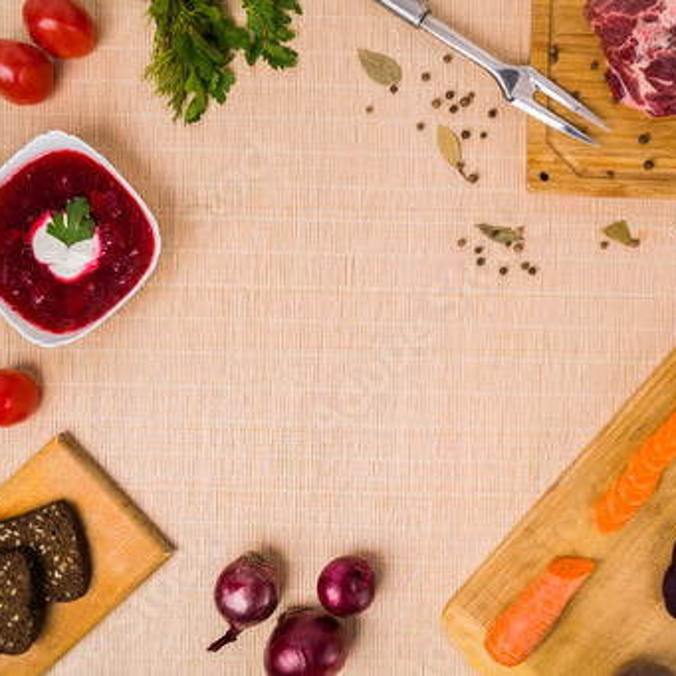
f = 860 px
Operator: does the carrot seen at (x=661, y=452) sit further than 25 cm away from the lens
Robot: Yes.
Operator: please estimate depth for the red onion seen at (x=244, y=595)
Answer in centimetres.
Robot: 61.7 cm.
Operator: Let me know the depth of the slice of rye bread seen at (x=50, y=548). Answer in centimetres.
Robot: 62.7 cm.
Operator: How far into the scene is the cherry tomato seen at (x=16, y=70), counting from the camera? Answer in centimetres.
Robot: 61.2 cm.
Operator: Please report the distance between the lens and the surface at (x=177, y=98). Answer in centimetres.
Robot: 62.4 cm.
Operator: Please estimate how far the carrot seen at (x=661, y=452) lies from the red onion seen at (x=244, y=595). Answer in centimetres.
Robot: 31.6 cm.
